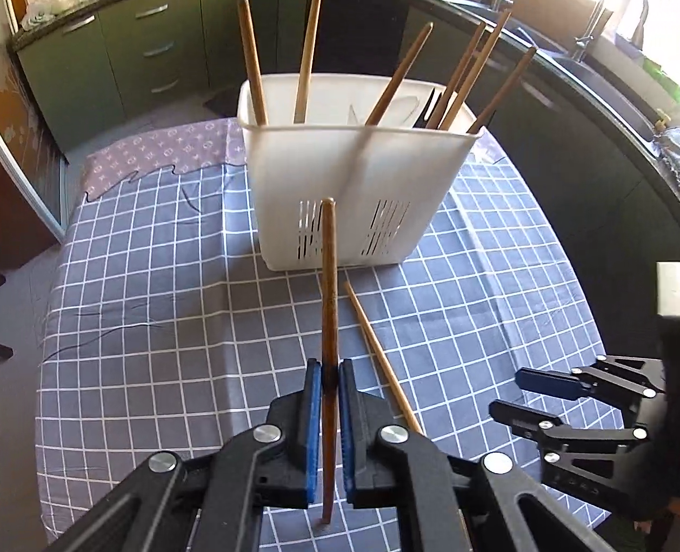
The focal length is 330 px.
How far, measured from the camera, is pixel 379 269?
307 mm

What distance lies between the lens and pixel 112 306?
0.835 ft

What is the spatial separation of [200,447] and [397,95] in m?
0.295

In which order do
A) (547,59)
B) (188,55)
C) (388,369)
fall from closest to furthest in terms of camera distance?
1. (388,369)
2. (547,59)
3. (188,55)

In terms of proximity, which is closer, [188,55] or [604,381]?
[604,381]

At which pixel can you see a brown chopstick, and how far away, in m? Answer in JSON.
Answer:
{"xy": [329, 270], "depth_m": 0.110}

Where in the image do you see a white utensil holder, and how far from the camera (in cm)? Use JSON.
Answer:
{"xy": [358, 183], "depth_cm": 20.3}

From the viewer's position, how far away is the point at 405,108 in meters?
0.217

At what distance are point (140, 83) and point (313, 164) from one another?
1.659m

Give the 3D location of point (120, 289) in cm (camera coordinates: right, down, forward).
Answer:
(-20.6, 1.1, 26.4)

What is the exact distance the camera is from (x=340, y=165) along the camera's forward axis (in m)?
0.186

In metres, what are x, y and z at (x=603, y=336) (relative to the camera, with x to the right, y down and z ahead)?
(0.748, 0.162, 0.711)

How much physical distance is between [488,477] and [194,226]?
31.8 centimetres

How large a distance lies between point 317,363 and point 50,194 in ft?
4.982

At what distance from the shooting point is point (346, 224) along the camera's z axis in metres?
0.241

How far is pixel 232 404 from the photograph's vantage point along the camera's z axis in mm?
232

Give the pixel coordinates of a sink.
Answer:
(612, 95)

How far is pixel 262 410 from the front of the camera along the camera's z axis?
0.233 metres

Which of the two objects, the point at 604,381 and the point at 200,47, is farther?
the point at 200,47

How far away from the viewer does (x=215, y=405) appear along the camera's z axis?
22.9cm
